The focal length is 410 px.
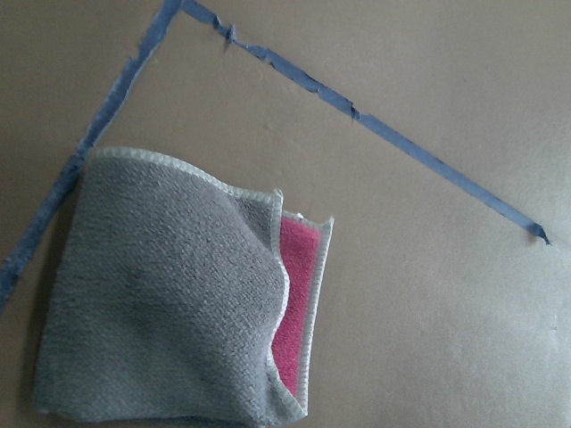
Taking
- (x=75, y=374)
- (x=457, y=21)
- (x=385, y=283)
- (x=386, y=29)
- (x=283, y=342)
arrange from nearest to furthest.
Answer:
(x=75, y=374), (x=283, y=342), (x=385, y=283), (x=386, y=29), (x=457, y=21)

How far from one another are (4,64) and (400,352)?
0.916ft

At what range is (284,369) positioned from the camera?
0.785 ft

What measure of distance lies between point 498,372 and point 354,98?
220 mm

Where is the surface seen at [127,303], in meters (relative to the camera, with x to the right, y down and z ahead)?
(-0.075, 0.041, 0.196)

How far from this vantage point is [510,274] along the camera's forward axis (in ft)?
1.025

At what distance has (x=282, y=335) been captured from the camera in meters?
0.241

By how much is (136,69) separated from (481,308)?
27.7 cm

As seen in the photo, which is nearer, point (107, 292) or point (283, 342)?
point (107, 292)

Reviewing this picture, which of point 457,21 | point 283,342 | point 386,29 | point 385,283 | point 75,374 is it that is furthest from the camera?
point 457,21

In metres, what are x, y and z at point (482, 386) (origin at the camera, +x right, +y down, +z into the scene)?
(0.138, 0.120, 0.291)

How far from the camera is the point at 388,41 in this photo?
29.8cm

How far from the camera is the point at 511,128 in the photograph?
1.087ft

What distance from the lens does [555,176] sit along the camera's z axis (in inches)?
13.51

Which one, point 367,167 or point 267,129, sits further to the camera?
point 367,167

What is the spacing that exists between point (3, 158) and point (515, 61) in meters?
0.370

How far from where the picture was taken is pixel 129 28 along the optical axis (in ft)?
0.763

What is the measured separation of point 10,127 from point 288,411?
0.207 meters

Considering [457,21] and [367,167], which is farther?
[457,21]

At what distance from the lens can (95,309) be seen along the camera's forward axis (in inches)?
7.68

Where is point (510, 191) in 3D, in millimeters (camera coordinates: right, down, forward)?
(175, -20, 323)

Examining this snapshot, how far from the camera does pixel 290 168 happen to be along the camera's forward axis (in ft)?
0.846

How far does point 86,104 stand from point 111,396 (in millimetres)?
148
